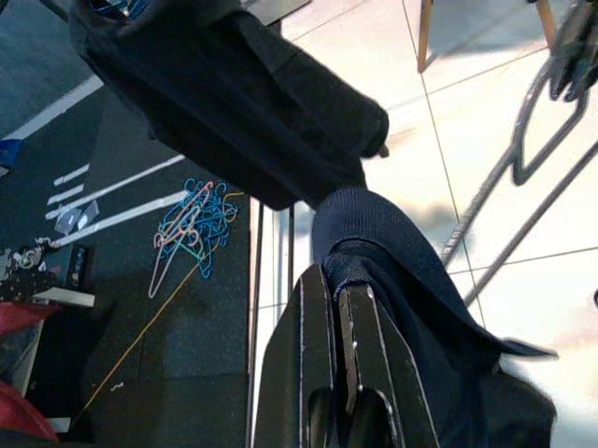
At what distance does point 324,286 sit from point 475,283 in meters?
0.879

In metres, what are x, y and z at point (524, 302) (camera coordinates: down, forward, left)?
(0.169, 0.807, -0.472)

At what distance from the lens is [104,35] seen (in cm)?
50.0

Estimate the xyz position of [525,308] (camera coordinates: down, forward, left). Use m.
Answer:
(0.180, 0.803, -0.472)

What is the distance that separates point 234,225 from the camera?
1311 millimetres

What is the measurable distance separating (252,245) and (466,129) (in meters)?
0.718

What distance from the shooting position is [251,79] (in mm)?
565

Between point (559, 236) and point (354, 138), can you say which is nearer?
point (354, 138)

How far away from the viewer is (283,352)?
0.070 m

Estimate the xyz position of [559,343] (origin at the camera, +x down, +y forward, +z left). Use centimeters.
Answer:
(23.9, 75.7, -51.2)

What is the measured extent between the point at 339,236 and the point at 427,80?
46.00 inches

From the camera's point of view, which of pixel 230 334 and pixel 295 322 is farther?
pixel 230 334

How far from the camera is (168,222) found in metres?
1.485

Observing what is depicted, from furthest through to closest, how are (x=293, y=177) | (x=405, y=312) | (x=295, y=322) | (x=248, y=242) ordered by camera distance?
(x=248, y=242) → (x=293, y=177) → (x=405, y=312) → (x=295, y=322)

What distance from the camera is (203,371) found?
114.6cm

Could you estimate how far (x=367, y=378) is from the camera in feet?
0.207

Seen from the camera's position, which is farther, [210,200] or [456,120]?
[210,200]

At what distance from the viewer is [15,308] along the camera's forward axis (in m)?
1.125

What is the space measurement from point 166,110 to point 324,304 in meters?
0.624

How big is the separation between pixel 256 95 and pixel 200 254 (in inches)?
33.70

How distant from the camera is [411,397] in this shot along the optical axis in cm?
6.1

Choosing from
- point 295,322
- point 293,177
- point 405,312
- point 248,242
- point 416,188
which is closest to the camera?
point 295,322

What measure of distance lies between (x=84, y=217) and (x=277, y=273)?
1.233m
